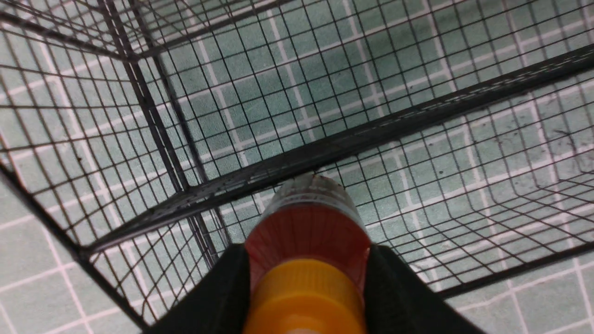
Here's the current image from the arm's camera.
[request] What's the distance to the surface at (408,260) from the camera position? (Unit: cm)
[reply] 28.5
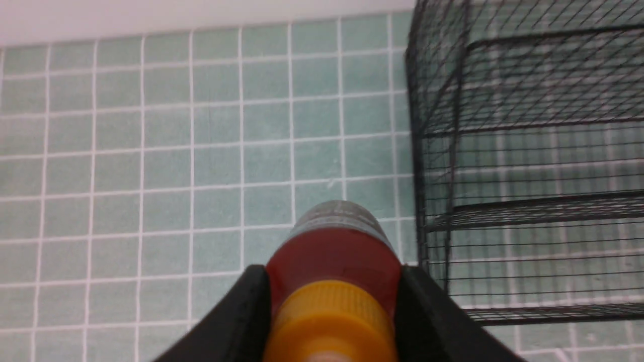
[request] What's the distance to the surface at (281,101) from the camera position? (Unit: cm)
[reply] 43.5
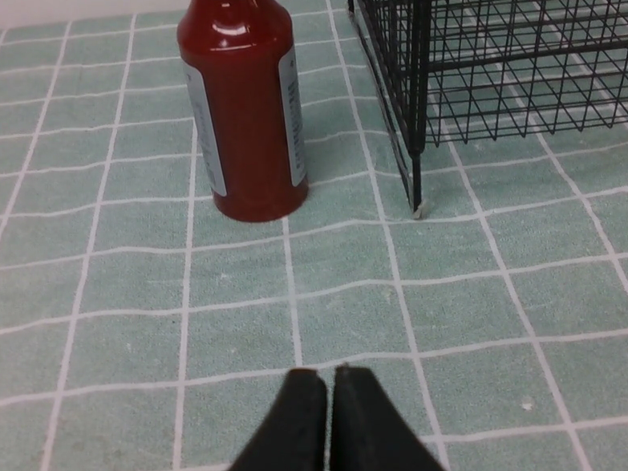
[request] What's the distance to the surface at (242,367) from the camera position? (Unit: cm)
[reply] 29.6
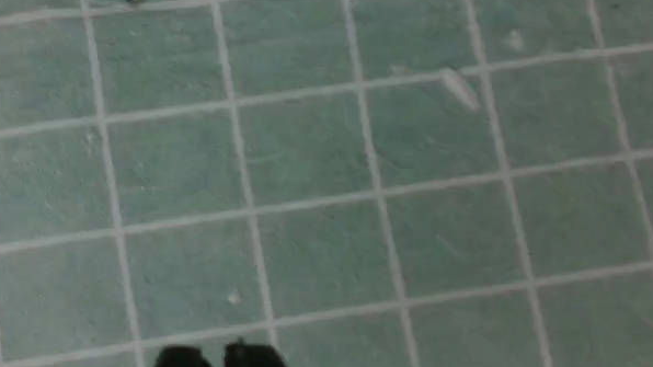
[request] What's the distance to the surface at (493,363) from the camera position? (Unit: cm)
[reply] 36.5
